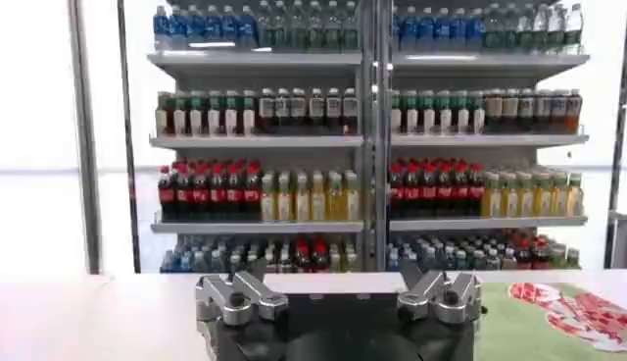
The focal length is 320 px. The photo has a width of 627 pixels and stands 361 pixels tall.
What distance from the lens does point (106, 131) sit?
193.7cm

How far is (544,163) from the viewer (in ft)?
5.715

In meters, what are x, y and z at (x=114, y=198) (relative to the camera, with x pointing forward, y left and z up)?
(1.964, 1.225, -0.084)

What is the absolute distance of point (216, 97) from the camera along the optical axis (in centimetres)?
135.3

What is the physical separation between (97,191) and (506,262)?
2.254m

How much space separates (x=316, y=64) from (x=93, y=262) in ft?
5.857

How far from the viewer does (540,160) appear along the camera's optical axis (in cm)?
174.2

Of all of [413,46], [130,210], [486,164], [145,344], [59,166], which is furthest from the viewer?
[59,166]

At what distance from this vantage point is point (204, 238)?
1.589 m

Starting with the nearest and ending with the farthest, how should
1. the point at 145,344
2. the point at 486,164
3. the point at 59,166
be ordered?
the point at 145,344, the point at 486,164, the point at 59,166

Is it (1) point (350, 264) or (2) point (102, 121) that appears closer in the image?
(1) point (350, 264)

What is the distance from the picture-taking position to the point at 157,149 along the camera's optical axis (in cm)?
177.0

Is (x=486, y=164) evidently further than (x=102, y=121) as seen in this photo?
No

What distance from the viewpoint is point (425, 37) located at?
4.592 feet

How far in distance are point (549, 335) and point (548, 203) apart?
4.000 feet

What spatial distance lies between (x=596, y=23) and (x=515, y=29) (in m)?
1.005

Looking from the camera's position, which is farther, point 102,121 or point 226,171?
point 102,121

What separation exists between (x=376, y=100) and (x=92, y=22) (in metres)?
1.769

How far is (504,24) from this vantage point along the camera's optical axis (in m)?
1.404

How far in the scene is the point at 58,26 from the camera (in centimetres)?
184.3

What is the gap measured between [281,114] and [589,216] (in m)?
2.086

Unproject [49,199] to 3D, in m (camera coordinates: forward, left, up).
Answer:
(1.940, 1.604, -0.089)

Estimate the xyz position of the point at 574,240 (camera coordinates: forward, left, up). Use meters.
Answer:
(2.013, -1.635, -0.351)
